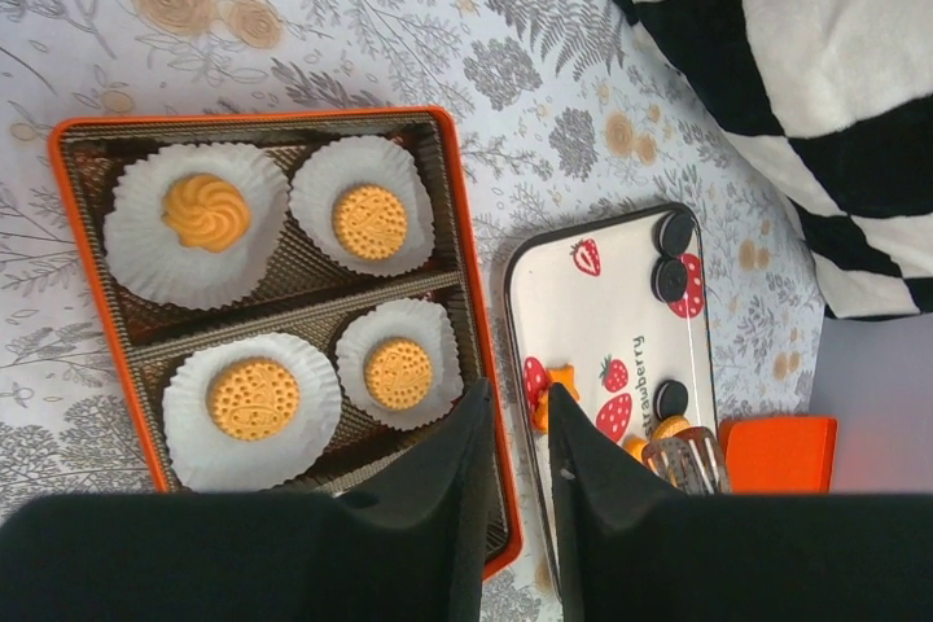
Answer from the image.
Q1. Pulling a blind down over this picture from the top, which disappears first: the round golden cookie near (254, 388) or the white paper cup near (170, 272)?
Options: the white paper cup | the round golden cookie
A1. the white paper cup

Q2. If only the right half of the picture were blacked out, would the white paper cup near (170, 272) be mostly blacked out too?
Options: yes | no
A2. no

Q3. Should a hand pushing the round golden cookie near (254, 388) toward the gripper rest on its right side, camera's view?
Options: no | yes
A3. no

